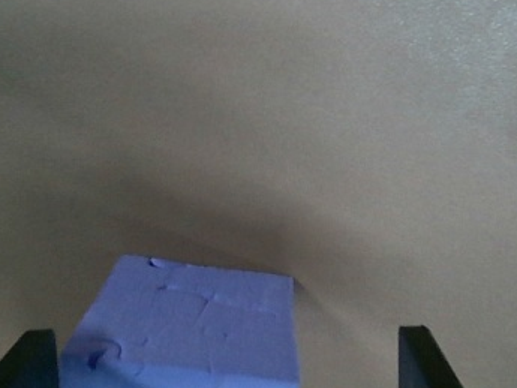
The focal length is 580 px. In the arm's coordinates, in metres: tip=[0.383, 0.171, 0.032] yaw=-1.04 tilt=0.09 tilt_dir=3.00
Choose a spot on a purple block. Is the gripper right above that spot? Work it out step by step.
Purple block: pixel (189, 369)
Spot straight below the gripper: (228, 334)
Gap right in the image ≈ -0.008 m
Gap up in the image ≈ 0.001 m
Image right, in the arm's axes = (cos(yaw), sin(yaw)) = (cos(-1.04), sin(-1.04)) = (0.506, -0.862)
Image up, in the arm's axes = (-sin(yaw), cos(yaw)) = (0.862, 0.506)
Move = gap right × image right + gap up × image up = -0.008 × (0.506, -0.862) + 0.001 × (0.862, 0.506) = (-0.003, 0.007) m
New position = tip + move = (0.383, 0.171) + (-0.003, 0.007) = (0.380, 0.178) m
Distance to move = √((-0.003)² + 0.007²) = 0.008 m
Lined up (within 0.02 m)? 0.008 < 0.02, so yes
